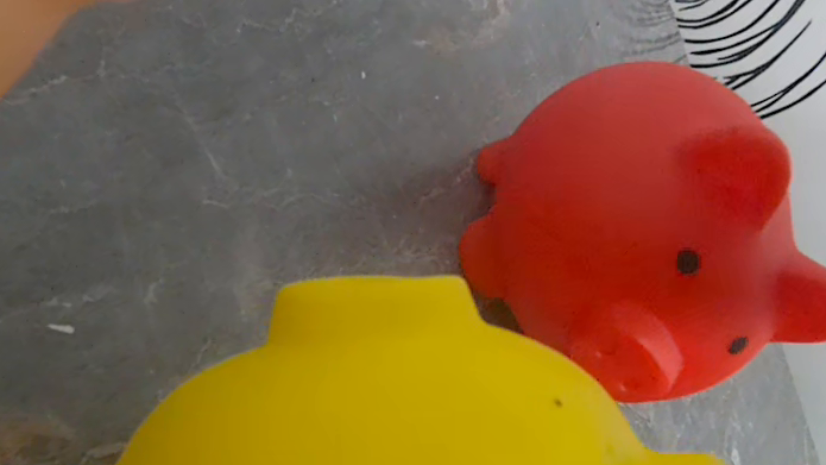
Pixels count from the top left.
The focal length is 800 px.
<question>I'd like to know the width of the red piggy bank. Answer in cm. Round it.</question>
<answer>Around 9 cm.</answer>
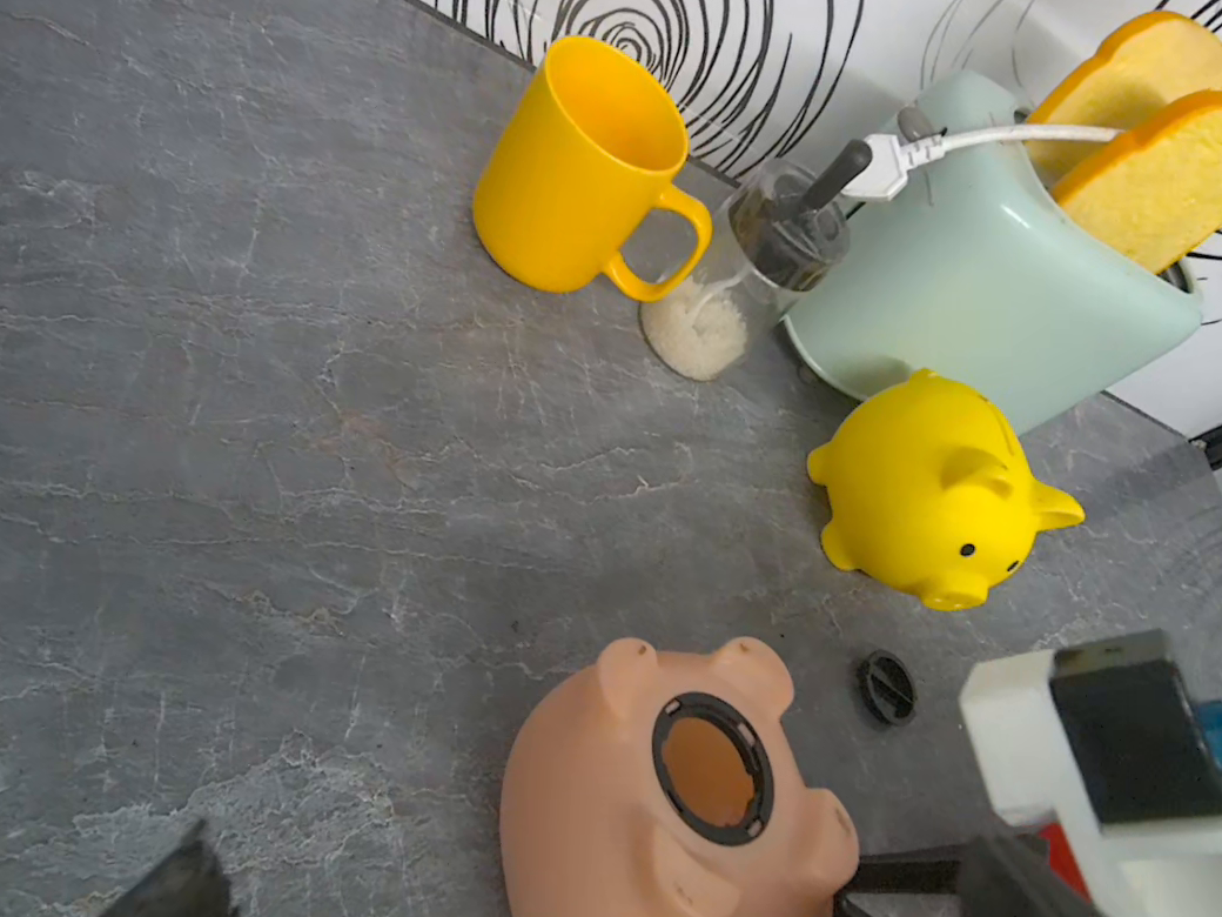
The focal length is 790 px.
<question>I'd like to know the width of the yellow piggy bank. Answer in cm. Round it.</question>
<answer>Around 11 cm.</answer>
